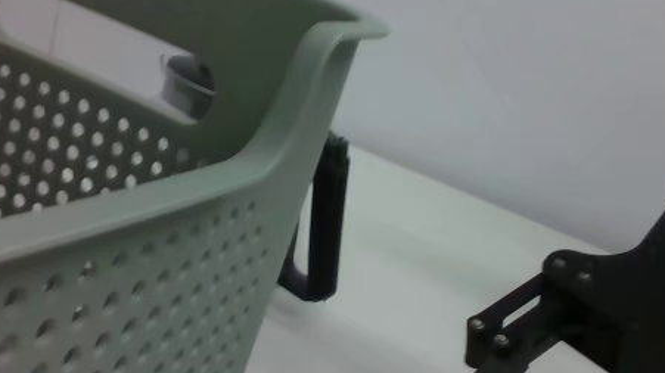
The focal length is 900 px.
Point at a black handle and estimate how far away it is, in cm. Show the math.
Position in the image: (313, 286)
Opposite edges: (303, 300), (349, 152)
Size in pixels = √((349 − 303)² + (300 − 152)²) = 155 px
Real size ≈ 8.5 cm
Depth = focal length × real size / size in pixels = 900 × 8.5 / 155 = 49.4 cm
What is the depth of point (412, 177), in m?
0.848
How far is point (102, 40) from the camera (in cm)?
62.1
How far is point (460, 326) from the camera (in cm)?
56.2
